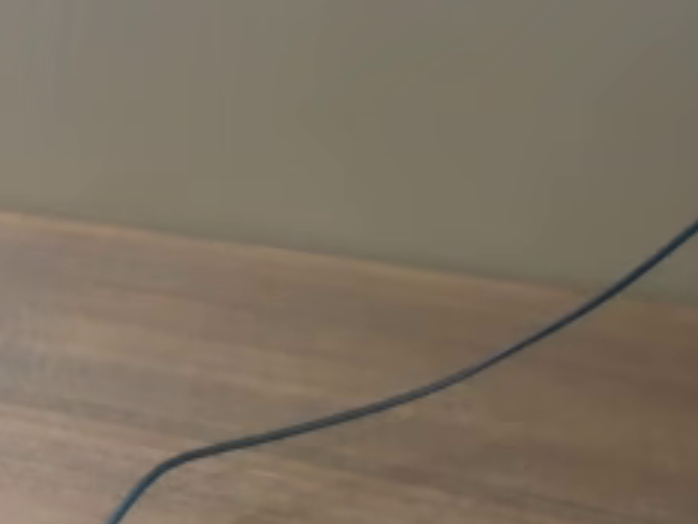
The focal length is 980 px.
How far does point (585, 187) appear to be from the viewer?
2.000ft

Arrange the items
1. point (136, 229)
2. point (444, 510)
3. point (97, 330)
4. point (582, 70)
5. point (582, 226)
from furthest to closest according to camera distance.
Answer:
point (136, 229) → point (582, 226) → point (582, 70) → point (97, 330) → point (444, 510)

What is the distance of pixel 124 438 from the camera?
1.469 feet

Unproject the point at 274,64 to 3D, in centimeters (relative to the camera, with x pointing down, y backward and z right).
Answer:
(-12.6, -62.0, -4.9)

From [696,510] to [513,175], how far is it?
252 mm

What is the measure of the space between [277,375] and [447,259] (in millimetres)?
184

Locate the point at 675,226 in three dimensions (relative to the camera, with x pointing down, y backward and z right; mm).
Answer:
(-22, -607, 197)

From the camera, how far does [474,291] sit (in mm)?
614

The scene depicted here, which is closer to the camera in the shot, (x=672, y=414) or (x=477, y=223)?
(x=672, y=414)

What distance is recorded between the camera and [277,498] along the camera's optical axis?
1.363 ft

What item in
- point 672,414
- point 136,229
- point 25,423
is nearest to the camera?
point 25,423

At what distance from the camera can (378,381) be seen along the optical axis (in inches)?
20.14

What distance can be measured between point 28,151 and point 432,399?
14.30 inches

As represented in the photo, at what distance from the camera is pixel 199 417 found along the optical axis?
468 mm

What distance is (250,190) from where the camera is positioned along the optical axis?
2.161 ft

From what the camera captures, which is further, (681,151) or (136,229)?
(136,229)

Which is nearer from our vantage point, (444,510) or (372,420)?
(444,510)

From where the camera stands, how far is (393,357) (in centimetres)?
53.3

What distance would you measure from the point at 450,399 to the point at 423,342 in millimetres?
61

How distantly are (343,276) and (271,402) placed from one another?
6.22 inches

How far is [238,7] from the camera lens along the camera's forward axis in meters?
0.610

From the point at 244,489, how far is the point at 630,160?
32.0 centimetres

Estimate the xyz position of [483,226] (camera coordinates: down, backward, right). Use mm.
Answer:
(-23, -634, 85)
